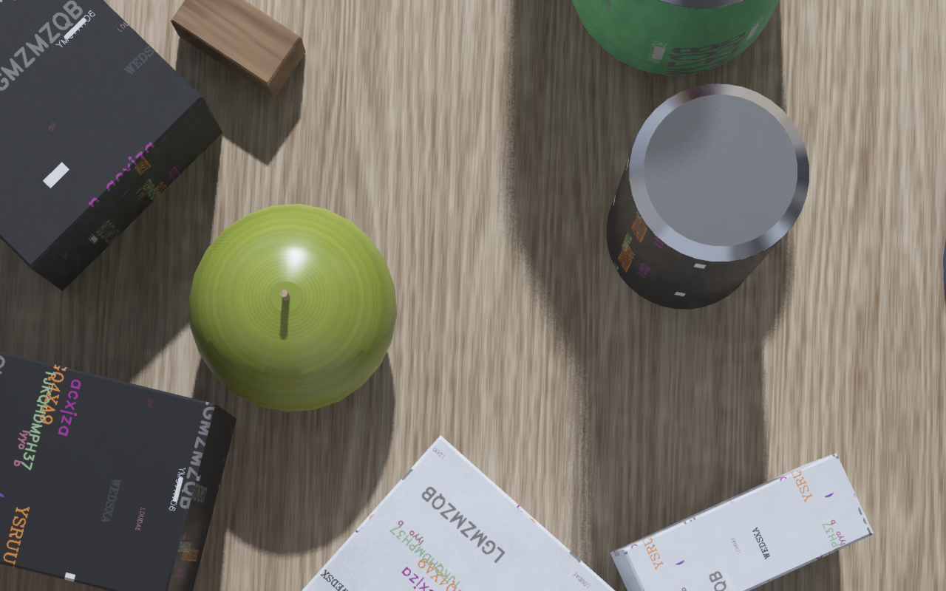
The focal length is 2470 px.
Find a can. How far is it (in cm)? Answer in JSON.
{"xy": [706, 195], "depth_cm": 72.0}
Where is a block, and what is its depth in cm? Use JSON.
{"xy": [241, 41], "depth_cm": 83.6}
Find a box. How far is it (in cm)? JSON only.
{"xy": [751, 535], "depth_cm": 76.6}
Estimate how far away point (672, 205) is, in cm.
72.0
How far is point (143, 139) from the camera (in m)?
0.79
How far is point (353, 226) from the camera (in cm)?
81.4
